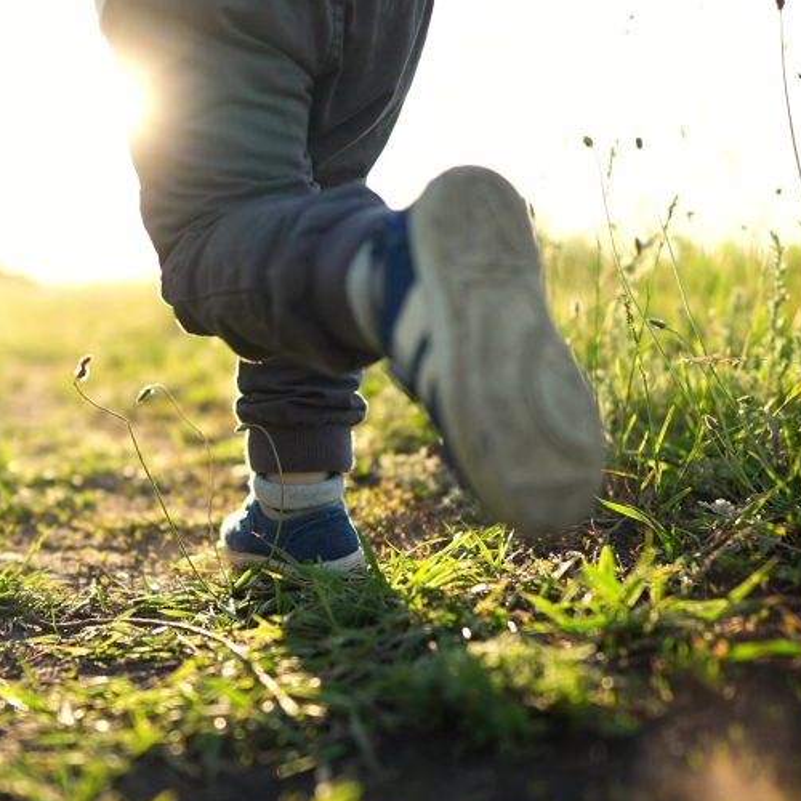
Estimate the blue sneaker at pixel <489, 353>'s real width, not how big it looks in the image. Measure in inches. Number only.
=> 2.8
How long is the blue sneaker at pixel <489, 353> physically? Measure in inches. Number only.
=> 6.4
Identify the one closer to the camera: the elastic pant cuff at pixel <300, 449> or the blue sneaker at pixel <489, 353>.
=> blue sneaker
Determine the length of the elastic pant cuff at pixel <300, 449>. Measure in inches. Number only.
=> 2.6
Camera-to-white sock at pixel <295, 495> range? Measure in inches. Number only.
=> 28.4
